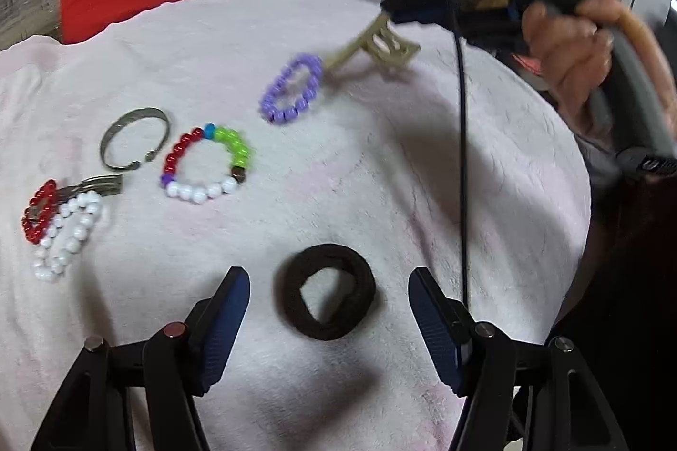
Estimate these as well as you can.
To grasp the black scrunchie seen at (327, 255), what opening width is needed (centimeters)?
4.1 centimeters.

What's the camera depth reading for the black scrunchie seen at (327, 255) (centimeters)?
13.4 centimeters.

